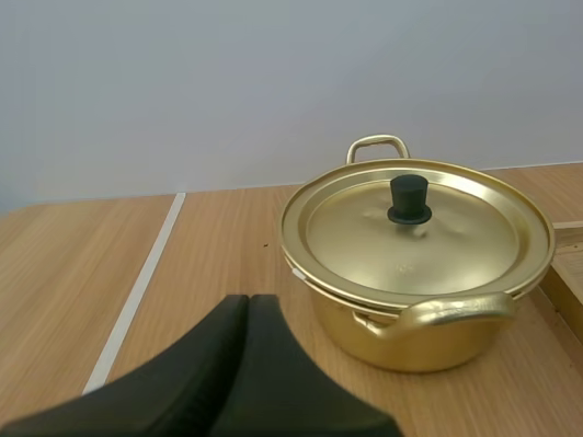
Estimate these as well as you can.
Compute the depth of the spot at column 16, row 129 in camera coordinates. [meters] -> approximately 0.458 m
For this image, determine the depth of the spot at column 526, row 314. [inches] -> approximately 11.6 in
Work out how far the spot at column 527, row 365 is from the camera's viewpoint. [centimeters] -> approximately 26.2 cm
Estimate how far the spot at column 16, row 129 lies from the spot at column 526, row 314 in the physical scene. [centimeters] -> approximately 51.6 cm
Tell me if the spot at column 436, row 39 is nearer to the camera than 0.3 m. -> no
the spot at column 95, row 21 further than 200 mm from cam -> yes
